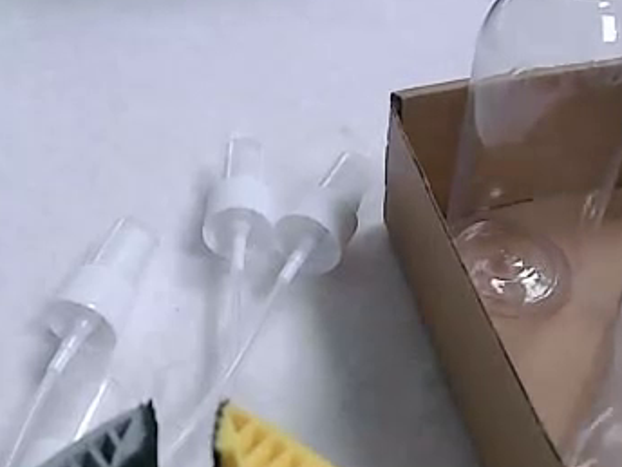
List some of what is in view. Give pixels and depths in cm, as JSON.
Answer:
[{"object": "box wall", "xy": [487, 353], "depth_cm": 19.8}]

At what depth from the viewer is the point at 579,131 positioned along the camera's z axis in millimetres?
211

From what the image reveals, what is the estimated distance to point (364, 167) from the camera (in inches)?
12.05

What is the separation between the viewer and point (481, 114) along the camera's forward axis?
219 millimetres

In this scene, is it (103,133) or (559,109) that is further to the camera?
(103,133)

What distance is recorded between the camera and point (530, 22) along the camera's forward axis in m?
0.20

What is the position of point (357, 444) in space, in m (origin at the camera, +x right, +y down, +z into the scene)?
(0.012, 0.057, 0.222)

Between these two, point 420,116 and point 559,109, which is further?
point 420,116

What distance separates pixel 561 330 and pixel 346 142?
4.40 inches

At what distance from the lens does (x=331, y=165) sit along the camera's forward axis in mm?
310

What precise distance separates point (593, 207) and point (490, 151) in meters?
0.04

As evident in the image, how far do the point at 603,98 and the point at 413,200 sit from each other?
0.06m

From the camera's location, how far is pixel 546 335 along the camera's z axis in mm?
249

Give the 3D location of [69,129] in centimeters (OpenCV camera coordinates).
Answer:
(-9.9, -4.3, 32.9)

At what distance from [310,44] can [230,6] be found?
0.05 m

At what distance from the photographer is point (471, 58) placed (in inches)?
14.15

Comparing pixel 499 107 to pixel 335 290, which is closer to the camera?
pixel 499 107

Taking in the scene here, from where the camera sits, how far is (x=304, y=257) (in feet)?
0.85
